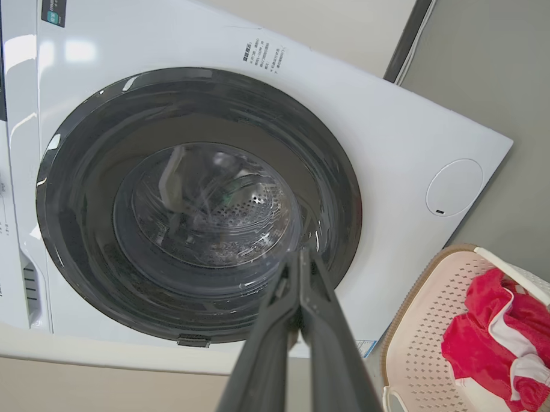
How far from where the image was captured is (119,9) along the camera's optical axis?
0.34 m

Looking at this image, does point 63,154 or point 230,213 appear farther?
point 230,213

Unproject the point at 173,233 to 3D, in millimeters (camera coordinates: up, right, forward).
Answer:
(-49, -174, 525)

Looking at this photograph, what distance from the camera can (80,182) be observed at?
1.351 feet

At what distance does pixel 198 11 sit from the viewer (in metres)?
0.34

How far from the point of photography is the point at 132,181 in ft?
1.44

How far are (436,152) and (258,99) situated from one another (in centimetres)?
26.8

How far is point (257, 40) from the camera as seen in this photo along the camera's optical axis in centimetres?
35.2

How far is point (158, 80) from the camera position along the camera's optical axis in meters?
0.36

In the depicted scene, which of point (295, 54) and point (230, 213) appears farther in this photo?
point (230, 213)

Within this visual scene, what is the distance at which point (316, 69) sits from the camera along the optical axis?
36.6 cm

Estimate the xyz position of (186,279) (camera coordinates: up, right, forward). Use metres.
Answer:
(-0.133, -0.157, 0.543)

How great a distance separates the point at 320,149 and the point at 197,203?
0.753ft

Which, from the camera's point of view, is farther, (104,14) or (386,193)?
(386,193)

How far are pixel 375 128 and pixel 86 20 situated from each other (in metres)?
0.37

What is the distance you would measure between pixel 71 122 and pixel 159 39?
148 mm

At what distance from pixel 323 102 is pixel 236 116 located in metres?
0.11

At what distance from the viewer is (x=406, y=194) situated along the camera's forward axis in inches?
17.53

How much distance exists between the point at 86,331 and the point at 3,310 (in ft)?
0.47

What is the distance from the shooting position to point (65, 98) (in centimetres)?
37.6

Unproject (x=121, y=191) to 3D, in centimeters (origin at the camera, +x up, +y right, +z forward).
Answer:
(2.0, -22.2, 44.4)
